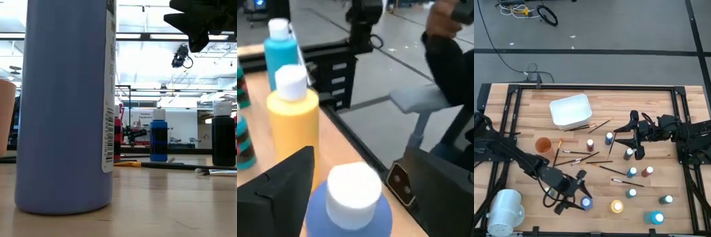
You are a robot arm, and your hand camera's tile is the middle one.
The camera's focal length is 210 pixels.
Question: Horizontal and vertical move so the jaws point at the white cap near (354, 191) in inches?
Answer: left by 0.2 inches / down by 0.5 inches

